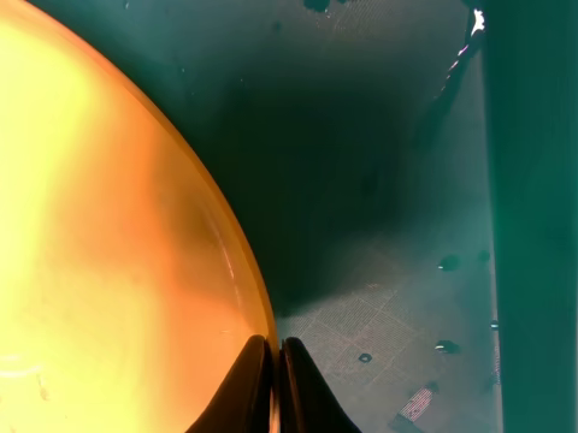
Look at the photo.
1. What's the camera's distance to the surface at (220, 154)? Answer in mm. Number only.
95
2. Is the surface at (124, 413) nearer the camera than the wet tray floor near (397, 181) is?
nope
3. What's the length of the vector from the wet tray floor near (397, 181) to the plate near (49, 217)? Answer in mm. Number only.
89
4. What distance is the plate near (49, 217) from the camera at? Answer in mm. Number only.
99
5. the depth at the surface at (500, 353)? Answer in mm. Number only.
107
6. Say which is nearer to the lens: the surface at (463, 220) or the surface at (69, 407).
surface at (463, 220)
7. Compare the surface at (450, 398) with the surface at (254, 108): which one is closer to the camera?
surface at (254, 108)
